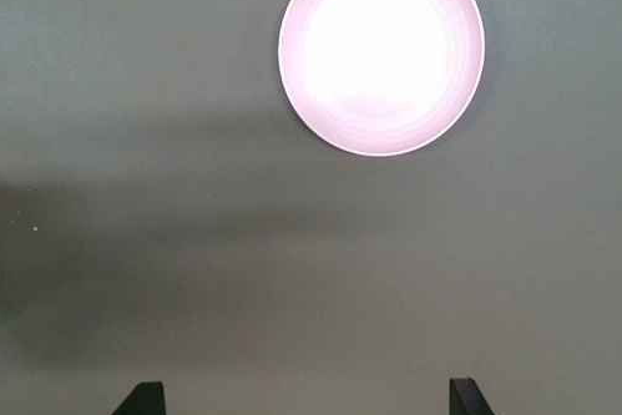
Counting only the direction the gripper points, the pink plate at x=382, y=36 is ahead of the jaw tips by 330 millimeters.
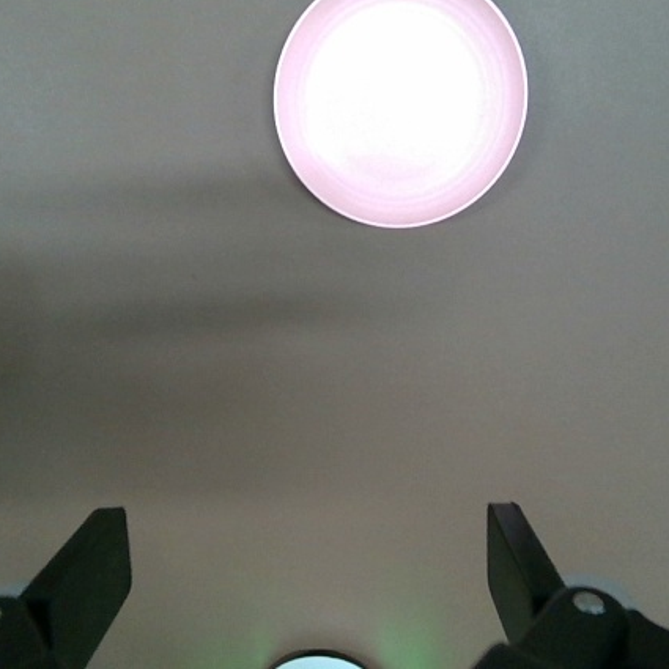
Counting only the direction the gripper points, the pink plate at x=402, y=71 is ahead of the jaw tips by 340 millimeters.
